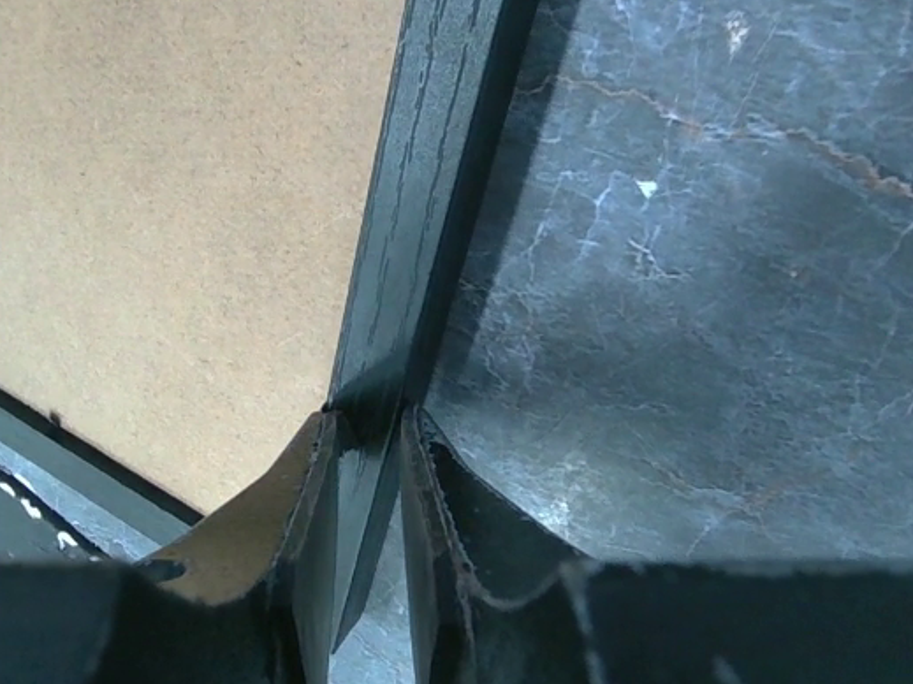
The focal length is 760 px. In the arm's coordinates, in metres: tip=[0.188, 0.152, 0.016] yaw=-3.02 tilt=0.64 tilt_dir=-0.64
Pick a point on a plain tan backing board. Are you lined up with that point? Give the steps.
Plain tan backing board: at (32, 115)
Spot straight below the gripper: (373, 420)
Offset right in the image ≈ -0.090 m
Offset up in the image ≈ 0.050 m
Image right, in the arm's axes = (cos(yaw), sin(yaw)) = (cos(-3.02), sin(-3.02)) = (-0.993, -0.121)
Image up, in the arm's axes = (-sin(yaw), cos(yaw)) = (0.121, -0.993)
Move = offset right · image right + offset up · image up = -0.090 · (-0.993, -0.121) + 0.050 · (0.121, -0.993) = (0.095, -0.039) m
New position = tip + move = (0.188, 0.152) + (0.095, -0.039) = (0.283, 0.113) m
Distance to move = √(0.095² + (-0.039)²) = 0.103 m
Lined up (within 0.02 m)? 0.103 ≥ 0.02, so no
